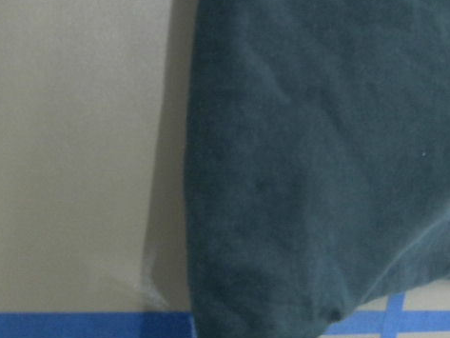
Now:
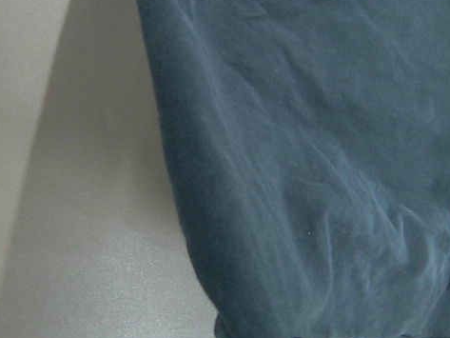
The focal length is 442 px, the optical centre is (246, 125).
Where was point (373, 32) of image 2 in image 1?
out of view
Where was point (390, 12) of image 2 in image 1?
out of view
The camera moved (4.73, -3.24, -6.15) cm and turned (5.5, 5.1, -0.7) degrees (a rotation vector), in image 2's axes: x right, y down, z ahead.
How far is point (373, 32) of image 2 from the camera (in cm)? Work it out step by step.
In image 1: out of view, so can't triangulate
Depth ≈ 29.5 cm
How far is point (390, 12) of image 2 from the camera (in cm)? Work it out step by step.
In image 1: out of view, so can't triangulate
Depth ≈ 30.6 cm
